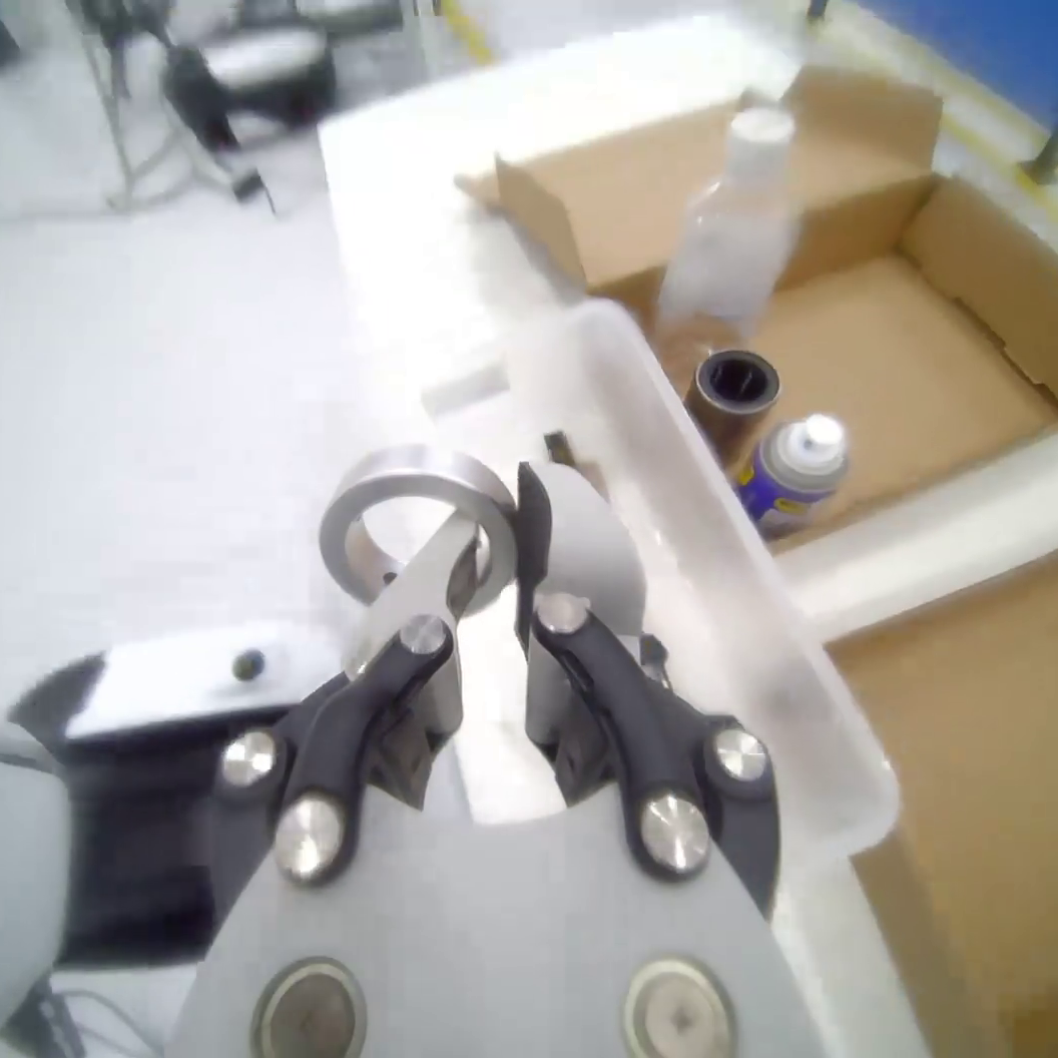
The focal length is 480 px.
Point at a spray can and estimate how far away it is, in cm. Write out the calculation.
Position in the image: (795, 468)
Opposite edges: (759, 441), (824, 498)
Span in pixels = sqrt((824 - 759)^2 + (498 - 441)^2) = 86 px
True span: about 4.1 cm
Distance from the camera = focal length * true span / span in pixels = 480 * 4.1 / 86 = 22.9 cm
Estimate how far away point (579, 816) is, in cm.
6.1
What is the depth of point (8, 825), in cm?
30.6
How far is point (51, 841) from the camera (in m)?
0.330
